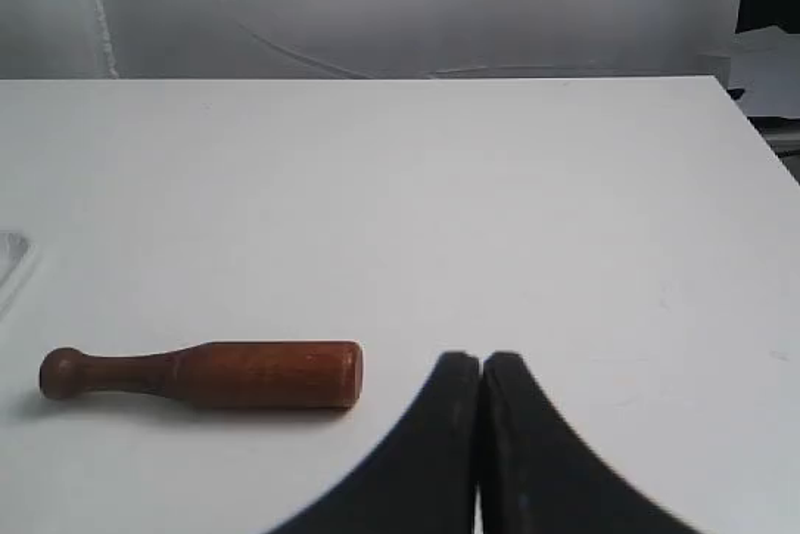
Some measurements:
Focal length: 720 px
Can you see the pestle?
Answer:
yes
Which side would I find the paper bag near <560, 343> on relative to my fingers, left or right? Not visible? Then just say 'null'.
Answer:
null
